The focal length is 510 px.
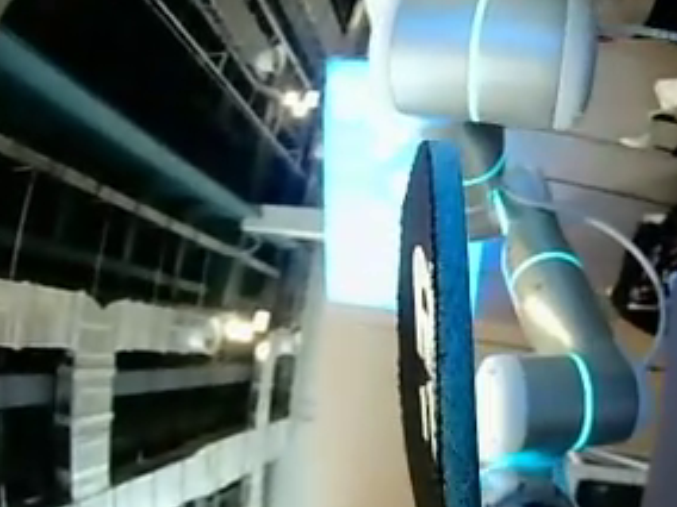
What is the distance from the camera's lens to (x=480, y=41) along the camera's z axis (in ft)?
1.163

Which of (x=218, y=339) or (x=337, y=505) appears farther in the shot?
(x=218, y=339)

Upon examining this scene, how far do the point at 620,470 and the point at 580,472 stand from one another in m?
0.171

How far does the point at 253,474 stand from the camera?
6.985 m

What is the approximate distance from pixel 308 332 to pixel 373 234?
5.410m

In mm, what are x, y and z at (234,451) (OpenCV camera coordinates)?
(-1559, 2648, 6622)

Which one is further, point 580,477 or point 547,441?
point 580,477

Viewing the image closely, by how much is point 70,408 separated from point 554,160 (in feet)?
14.857

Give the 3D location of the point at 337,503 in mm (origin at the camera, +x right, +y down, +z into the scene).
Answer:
(-53, 1301, 2442)

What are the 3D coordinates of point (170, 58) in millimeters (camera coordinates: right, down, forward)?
(-2011, -2273, 5283)

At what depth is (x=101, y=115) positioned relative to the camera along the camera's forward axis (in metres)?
4.289

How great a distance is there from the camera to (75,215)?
4.728m

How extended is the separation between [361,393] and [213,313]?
4495 millimetres

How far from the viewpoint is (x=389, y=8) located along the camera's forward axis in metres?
0.374

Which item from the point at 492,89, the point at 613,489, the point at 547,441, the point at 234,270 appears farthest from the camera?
the point at 234,270

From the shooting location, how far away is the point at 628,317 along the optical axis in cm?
163.5

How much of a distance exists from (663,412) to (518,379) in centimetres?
67.5

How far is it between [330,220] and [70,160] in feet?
12.691

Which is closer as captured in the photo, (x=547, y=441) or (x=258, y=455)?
(x=547, y=441)

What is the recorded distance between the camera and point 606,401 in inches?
15.87

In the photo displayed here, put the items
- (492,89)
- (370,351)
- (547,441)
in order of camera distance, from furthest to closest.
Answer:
1. (370,351)
2. (547,441)
3. (492,89)

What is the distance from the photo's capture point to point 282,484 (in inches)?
274.18

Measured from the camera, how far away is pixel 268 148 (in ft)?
23.162
